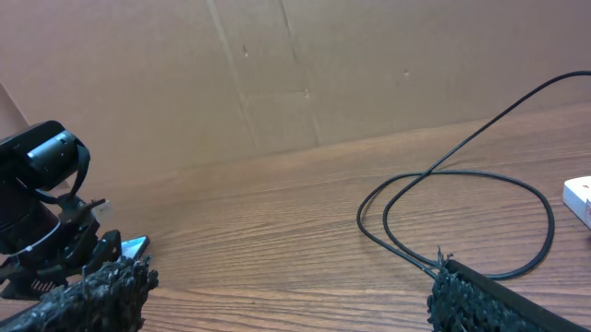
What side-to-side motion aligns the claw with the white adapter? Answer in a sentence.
It comes to 284 mm right.
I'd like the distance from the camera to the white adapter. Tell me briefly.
Approximately 298 mm.
